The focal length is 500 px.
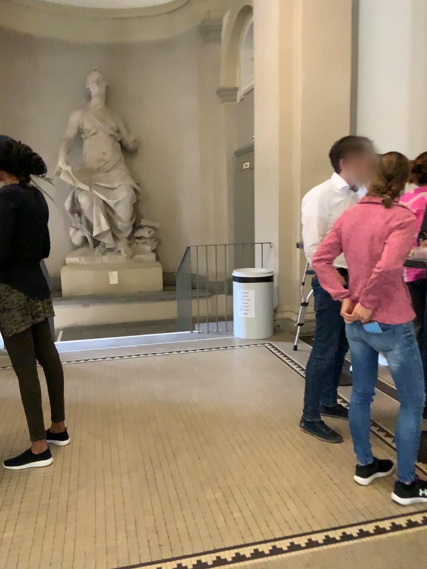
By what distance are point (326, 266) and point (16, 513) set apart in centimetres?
188

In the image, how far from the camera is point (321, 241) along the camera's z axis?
244 centimetres

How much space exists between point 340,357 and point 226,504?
1133 mm

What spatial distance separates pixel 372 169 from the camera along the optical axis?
2307 millimetres

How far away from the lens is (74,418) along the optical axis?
133 inches

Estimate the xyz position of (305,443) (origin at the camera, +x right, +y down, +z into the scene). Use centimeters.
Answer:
(55, 95, 293)

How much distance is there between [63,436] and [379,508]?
1731mm

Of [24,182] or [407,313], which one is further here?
[24,182]

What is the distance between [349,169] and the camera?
2476mm

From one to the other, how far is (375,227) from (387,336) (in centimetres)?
51

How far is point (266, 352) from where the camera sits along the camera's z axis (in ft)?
15.4

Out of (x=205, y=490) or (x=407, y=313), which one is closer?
(x=407, y=313)

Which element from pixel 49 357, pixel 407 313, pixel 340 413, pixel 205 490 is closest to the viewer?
pixel 407 313

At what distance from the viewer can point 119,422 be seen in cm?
328

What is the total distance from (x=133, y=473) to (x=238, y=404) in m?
1.10

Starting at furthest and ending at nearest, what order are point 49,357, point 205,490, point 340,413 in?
point 340,413
point 49,357
point 205,490

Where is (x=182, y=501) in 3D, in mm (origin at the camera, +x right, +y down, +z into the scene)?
(-151, 1047, 2383)

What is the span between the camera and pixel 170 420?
3.30 metres

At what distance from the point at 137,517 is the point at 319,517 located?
32.6 inches

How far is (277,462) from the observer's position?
2.73 metres

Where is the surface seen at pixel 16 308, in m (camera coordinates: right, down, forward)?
(-1.03, 0.13, 2.61)

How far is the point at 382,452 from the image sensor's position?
2.77 m
